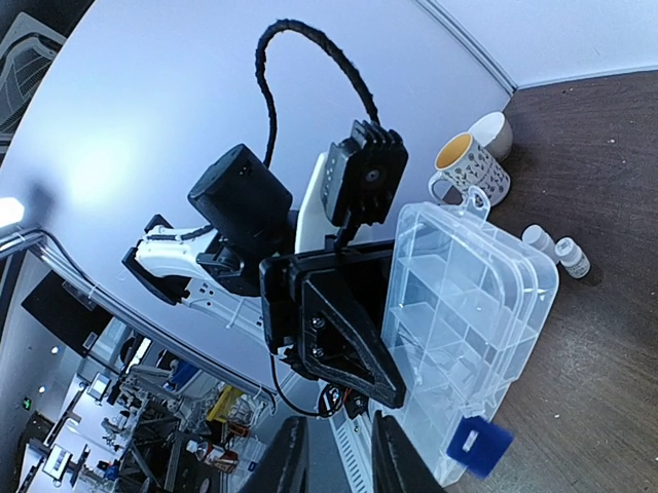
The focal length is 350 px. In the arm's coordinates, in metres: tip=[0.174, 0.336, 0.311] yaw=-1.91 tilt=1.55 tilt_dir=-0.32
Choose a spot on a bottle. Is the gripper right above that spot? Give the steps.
Bottle: at (574, 261)
Where the gripper would land: (435, 468)
Gap right in the picture: about 0.119 m
Gap up in the picture: about 0.234 m
Picture right, in the arm's axes = (cos(yaw), sin(yaw)) = (cos(-1.91), sin(-1.91)) = (-0.333, -0.943)
Picture up, in the arm's axes = (-sin(yaw), cos(yaw)) = (0.943, -0.333)
Move = gap right * picture right + gap up * picture up = 0.119 * (-0.333, -0.943) + 0.234 * (0.943, -0.333) = (0.181, -0.190) m
New position = tip + move = (0.174, 0.336) + (0.181, -0.190) = (0.355, 0.146) m
Distance to move = sqrt(0.181^2 + (-0.190)^2) = 0.262 m
Lined up (within 0.02 m)? 0.262 >= 0.02, so no
